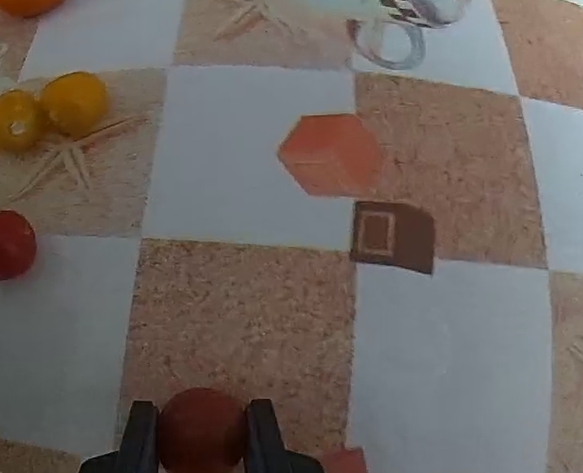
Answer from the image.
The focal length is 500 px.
The camera is separated from point (x=499, y=420) by 12.9 centimetres.
The camera is separated from point (x=287, y=62) by 17.1 centimetres.
The camera is separated from point (x=114, y=346) by 13.4 centimetres.
The camera is separated from point (x=84, y=156) by 15.6 centimetres.
